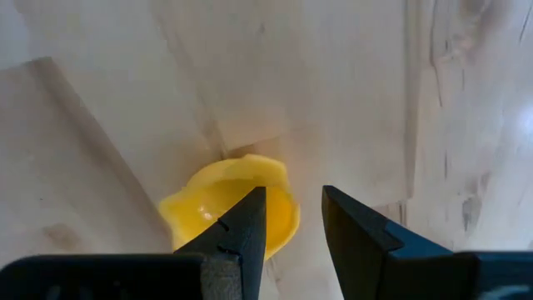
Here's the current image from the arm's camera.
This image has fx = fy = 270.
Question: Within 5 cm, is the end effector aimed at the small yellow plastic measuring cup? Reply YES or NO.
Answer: YES

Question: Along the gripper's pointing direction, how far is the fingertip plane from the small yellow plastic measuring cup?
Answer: 0.7 cm along the approach axis.

